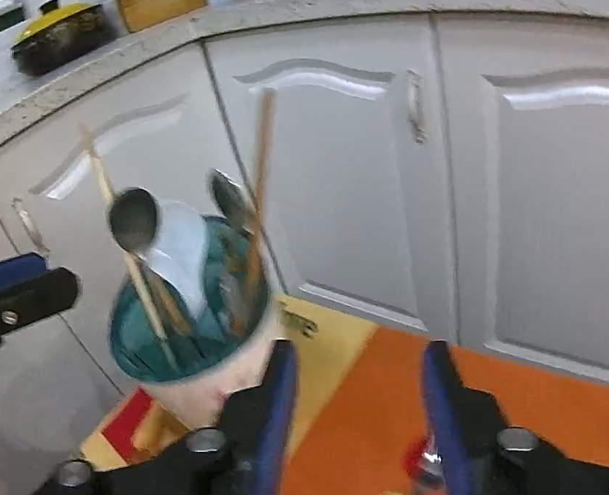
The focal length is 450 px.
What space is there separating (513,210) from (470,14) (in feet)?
0.93

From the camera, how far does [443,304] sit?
0.81 meters

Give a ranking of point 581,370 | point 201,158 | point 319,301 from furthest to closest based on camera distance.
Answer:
point 319,301, point 201,158, point 581,370

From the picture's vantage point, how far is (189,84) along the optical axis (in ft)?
2.54

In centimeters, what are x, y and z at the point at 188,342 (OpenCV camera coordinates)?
(-8.6, 6.9, 31.7)

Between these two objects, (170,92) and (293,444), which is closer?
(293,444)

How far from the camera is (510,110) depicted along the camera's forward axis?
1.654 ft

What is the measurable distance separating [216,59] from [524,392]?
2.415ft

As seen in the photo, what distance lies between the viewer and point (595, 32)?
1.228 ft

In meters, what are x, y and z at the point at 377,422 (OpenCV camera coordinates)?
(0.052, 0.132, 0.317)

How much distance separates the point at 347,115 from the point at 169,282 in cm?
45.0

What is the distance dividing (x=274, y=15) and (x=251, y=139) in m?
0.28

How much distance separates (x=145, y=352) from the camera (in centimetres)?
29.9

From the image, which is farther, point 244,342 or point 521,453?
point 244,342

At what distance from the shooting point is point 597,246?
0.53 m

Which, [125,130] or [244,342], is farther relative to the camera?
[125,130]

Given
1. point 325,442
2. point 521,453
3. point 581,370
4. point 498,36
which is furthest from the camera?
point 581,370

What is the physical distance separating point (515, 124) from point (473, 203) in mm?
151

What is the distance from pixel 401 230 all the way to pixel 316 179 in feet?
0.59

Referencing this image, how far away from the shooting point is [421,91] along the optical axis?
569 millimetres

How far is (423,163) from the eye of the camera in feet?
2.11

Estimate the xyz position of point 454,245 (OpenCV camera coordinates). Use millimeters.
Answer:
(243, -2, 703)

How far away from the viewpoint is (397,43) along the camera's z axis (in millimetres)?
544
